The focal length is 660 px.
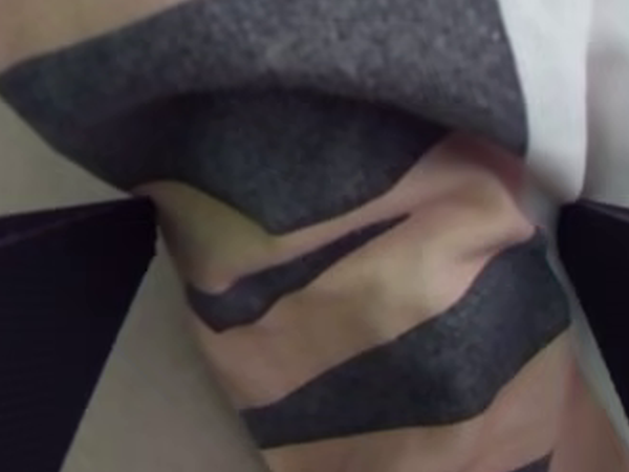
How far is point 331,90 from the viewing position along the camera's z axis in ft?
0.242

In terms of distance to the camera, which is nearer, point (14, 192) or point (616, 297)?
point (616, 297)

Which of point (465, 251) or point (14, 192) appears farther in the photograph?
point (14, 192)

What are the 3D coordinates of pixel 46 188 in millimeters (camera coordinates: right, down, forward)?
(-58, -8, 135)

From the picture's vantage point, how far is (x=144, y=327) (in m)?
0.129

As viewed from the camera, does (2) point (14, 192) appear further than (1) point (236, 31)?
Yes

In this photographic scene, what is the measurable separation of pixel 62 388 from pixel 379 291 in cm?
4.6

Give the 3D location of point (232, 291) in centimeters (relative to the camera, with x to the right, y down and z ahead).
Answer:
(-1.2, 0.8, 9.3)

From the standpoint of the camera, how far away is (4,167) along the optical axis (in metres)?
0.137

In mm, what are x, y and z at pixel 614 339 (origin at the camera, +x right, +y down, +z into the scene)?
(43, 17, 90)

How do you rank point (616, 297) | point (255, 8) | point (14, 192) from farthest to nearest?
point (14, 192) → point (616, 297) → point (255, 8)

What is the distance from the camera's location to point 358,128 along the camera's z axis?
8.0cm

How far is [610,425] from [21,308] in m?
0.096

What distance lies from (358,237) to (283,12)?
31mm

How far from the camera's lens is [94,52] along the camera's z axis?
2.87 inches

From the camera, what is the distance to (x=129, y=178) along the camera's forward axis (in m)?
0.094

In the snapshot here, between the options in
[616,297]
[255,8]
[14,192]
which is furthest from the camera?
[14,192]

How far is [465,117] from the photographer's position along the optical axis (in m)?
0.079

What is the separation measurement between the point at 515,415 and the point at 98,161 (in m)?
0.072

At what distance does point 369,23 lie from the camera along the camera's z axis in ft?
0.234

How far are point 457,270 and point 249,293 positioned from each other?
2.9cm

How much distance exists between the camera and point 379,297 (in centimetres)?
8.6

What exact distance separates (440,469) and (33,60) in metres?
0.080
